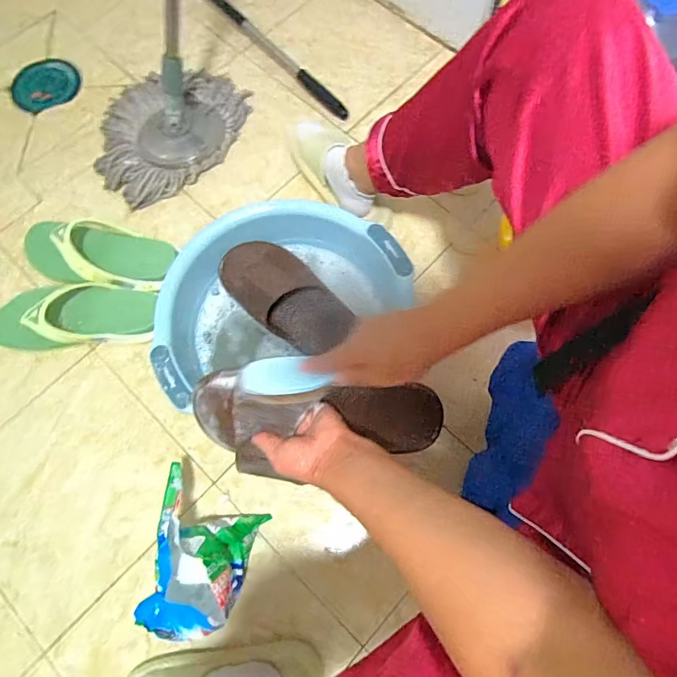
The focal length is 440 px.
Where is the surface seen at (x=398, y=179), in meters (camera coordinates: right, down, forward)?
(0.090, -0.238, 0.660)

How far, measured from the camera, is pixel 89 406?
0.715 m

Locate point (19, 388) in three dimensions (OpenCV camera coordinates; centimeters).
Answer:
(-52.2, 8.2, 72.4)

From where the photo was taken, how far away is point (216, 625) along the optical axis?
1.696ft

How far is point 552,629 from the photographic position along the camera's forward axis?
0.785ft

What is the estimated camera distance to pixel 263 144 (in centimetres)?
87.0

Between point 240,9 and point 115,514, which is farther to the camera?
point 240,9

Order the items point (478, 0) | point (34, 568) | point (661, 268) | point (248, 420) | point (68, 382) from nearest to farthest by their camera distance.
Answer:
1. point (661, 268)
2. point (248, 420)
3. point (34, 568)
4. point (68, 382)
5. point (478, 0)

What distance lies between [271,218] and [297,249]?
0.085 m

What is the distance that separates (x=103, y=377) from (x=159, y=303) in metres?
0.204

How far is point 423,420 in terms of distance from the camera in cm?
53.3

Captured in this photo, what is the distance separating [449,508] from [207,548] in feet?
1.260

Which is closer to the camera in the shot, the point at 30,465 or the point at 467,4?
the point at 30,465

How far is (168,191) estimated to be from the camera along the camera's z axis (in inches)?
32.88

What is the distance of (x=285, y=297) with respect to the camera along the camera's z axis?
644 mm

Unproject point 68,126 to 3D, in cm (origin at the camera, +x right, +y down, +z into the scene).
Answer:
(-54.1, -42.6, 88.7)

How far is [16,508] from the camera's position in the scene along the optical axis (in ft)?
2.148

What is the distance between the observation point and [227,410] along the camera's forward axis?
53.2 cm

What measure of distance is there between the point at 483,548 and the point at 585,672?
0.255 ft

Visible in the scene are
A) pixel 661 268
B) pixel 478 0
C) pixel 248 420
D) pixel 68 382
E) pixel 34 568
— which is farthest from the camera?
pixel 478 0

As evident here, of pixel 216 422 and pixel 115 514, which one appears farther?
pixel 115 514

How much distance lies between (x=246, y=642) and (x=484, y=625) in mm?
478

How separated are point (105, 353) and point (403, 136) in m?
0.586
